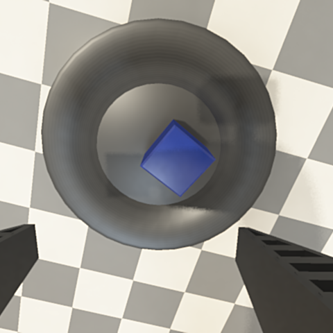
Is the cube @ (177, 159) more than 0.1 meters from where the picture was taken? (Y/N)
Y
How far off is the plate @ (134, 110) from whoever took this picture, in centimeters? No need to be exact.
18
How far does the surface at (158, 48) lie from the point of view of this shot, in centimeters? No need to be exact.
15
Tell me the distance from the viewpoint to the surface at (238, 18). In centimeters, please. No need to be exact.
16
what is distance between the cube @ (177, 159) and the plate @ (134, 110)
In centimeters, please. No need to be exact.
6
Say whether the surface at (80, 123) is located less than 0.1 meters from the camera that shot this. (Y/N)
N
